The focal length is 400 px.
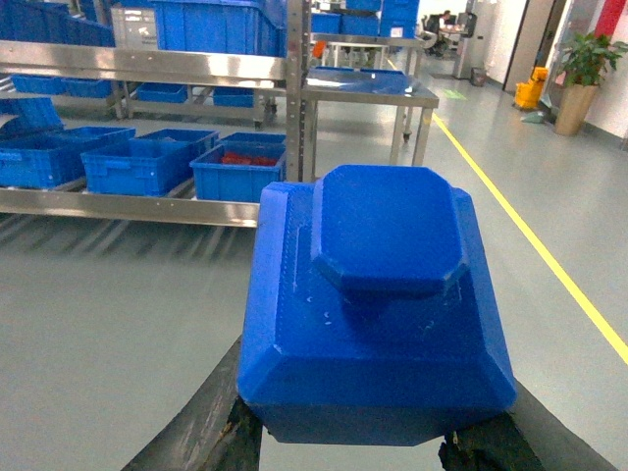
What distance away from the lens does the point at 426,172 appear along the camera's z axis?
0.231 feet

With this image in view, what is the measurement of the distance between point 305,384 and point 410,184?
37 mm

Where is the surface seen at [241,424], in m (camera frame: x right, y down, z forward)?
(-0.014, 0.031, 0.067)

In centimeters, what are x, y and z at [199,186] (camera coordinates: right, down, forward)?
(-50.5, -23.9, 161.9)

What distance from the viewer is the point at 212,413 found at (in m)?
0.065

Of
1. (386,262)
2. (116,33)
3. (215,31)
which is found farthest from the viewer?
(116,33)

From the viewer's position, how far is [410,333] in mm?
65

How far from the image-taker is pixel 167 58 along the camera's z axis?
4.356 ft

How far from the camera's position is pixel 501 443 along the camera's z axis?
0.211 ft

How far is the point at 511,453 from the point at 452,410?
0.034ft

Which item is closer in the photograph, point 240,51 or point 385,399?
point 385,399

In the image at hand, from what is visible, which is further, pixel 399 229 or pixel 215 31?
pixel 215 31

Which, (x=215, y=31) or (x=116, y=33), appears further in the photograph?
(x=116, y=33)

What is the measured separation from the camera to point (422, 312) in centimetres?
6.7

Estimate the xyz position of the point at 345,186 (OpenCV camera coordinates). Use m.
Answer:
(0.004, -0.010, 0.066)

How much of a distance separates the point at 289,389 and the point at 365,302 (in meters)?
0.019

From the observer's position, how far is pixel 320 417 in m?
0.072

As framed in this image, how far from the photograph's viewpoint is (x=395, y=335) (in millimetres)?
65

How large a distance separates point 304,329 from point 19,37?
1.962 metres

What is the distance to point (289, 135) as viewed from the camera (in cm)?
159.3

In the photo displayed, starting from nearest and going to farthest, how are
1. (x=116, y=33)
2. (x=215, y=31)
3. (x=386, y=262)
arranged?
(x=386, y=262)
(x=215, y=31)
(x=116, y=33)

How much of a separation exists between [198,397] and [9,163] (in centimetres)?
209.5
